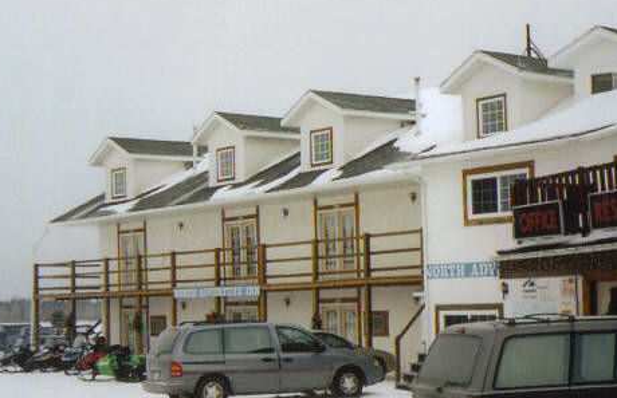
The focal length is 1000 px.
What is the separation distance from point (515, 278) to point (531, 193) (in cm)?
167

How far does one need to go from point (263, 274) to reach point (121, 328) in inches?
399

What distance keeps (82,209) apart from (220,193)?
417 inches

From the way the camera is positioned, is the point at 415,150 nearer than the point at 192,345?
No

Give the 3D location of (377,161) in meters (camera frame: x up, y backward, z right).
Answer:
(1.07, -29.00, 1.99)

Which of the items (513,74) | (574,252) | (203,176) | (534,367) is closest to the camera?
(534,367)

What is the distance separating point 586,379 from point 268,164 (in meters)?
26.6

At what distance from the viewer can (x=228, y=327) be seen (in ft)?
66.7

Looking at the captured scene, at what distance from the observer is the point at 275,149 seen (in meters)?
36.0

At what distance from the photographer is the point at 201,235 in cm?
3591

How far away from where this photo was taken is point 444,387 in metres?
9.89

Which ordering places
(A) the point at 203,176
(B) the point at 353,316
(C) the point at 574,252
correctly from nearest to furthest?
(C) the point at 574,252, (B) the point at 353,316, (A) the point at 203,176

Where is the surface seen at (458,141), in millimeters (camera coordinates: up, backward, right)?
(1461, -25482, 3795)

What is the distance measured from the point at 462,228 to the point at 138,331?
17086 millimetres

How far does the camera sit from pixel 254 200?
32.3m

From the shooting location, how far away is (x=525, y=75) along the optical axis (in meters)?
24.0

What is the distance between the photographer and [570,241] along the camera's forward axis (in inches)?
688

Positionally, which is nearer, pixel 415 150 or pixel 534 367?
pixel 534 367

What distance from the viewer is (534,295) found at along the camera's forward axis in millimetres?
19960

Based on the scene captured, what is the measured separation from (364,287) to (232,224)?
26.0 feet

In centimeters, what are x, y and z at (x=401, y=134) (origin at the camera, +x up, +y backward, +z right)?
(196, -3078, 285)

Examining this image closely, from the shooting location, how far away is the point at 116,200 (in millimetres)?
40654

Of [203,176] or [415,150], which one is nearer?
[415,150]
